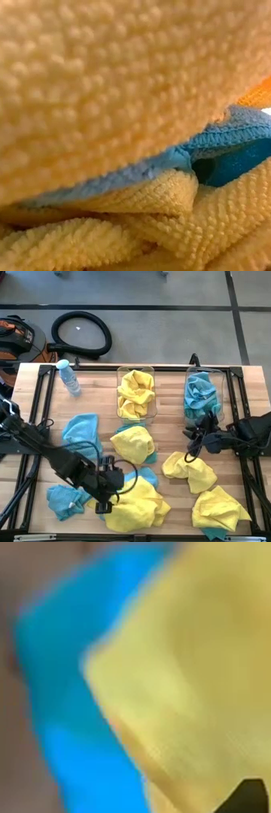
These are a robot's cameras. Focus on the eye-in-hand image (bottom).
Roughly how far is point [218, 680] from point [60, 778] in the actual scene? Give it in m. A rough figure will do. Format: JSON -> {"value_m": 0.10}
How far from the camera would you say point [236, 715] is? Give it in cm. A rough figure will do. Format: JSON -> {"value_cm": 18}
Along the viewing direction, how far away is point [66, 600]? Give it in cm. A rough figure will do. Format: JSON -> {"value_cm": 27}
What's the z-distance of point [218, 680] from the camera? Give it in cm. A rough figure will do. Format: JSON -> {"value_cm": 19}
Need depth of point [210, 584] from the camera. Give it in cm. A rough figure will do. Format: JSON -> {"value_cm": 21}
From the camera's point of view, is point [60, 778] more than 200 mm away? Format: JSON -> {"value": true}
